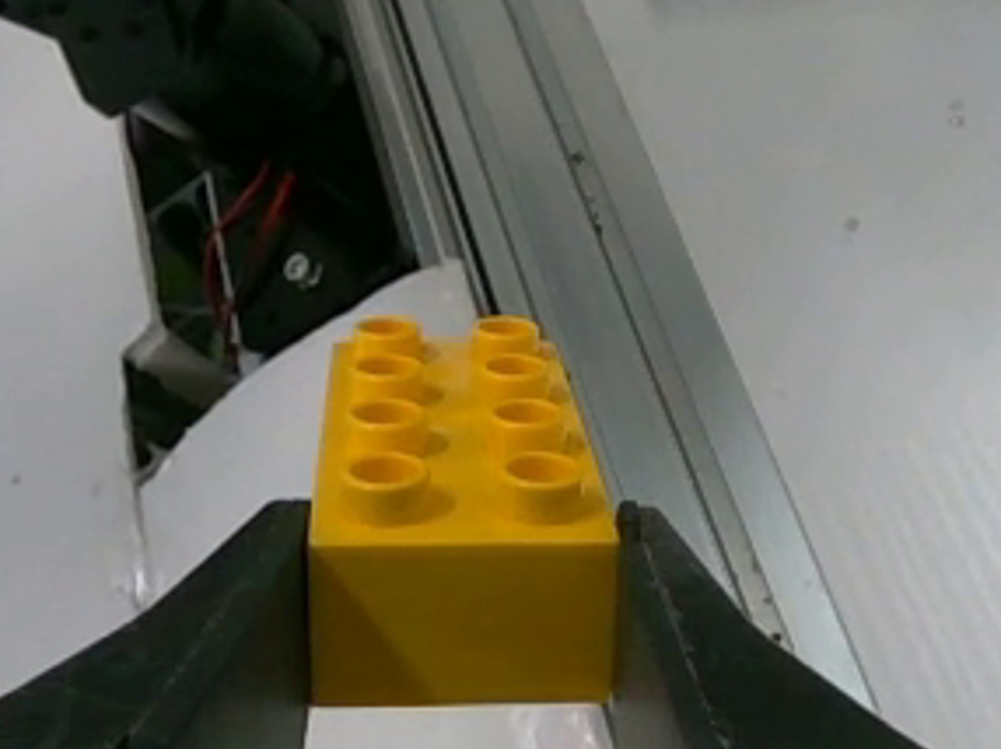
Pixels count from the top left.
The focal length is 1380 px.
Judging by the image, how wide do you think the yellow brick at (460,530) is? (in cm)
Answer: 3 cm
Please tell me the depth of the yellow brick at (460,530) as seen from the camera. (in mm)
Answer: 136 mm
